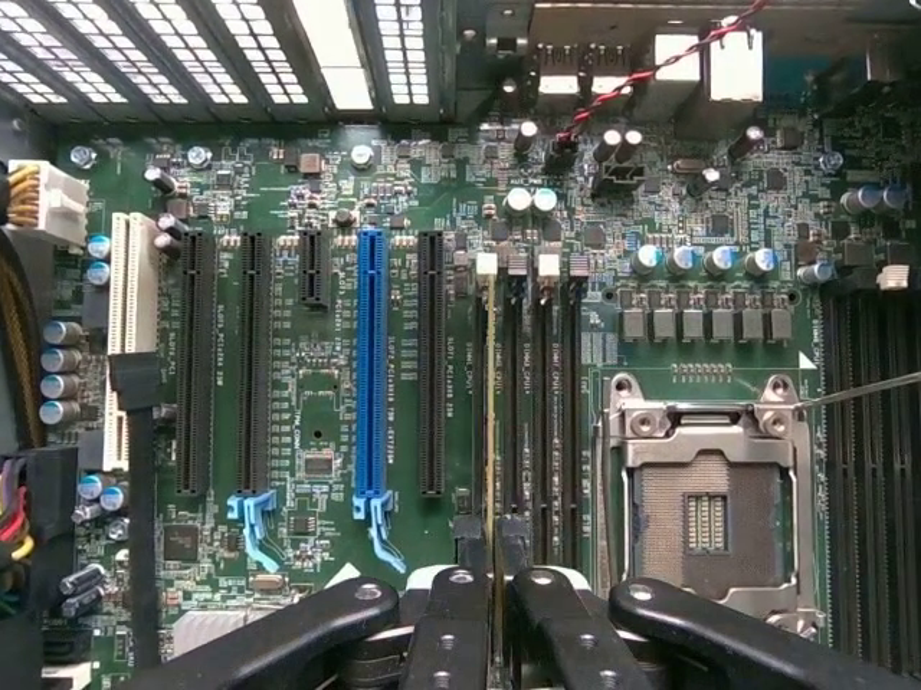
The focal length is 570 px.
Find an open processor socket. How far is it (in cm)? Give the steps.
Location: (704, 503)
Endpoints: (623, 511), (813, 498)
Span in the image = √((813 − 623)² + (511 − 498)²) = 190 px
Actual span ≈ 6.7 cm
Distance from the camera = focal length × actual span ÷ span in the image = 570 × 6.7 ÷ 190 = 20.1 cm
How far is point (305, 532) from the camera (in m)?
0.196
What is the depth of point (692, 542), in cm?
19.5
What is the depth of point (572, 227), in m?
0.203
